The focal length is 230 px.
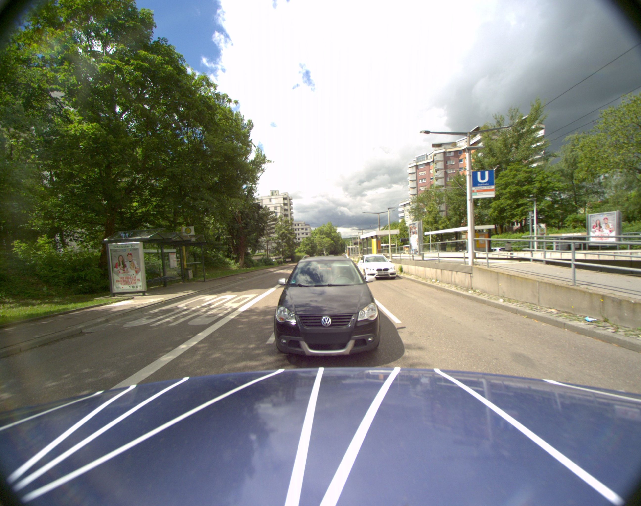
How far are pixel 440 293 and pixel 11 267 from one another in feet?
63.1

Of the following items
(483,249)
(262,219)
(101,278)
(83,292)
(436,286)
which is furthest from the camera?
(262,219)

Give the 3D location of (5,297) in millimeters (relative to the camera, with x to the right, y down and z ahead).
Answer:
(-12359, 1621, 8796)

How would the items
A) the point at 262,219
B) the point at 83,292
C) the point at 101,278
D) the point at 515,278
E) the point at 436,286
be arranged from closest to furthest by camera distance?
the point at 515,278, the point at 436,286, the point at 83,292, the point at 101,278, the point at 262,219

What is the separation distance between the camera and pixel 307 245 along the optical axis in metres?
71.5

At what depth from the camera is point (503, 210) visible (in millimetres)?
40325

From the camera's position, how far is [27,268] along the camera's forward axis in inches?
442

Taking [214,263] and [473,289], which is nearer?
[473,289]

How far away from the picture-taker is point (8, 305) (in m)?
8.47

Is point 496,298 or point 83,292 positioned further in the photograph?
point 83,292

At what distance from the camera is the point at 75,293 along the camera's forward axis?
34.6 feet

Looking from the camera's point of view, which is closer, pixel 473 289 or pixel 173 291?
pixel 473 289

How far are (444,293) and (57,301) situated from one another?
15738 mm

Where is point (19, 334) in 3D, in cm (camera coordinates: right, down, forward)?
(-685, 180, 511)

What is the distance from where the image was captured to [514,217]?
40.1 m

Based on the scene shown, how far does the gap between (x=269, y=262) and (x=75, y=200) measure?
97.2 ft

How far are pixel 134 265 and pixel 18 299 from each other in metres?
4.88

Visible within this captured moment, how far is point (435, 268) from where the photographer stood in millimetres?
10034

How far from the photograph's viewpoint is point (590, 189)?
39.3m

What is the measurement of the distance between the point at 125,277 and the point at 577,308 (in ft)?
44.8

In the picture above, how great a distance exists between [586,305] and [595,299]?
0.19 m

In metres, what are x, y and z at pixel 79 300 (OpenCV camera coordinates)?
(-10.77, 2.00, 10.02)

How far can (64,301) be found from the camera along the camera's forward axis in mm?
9826
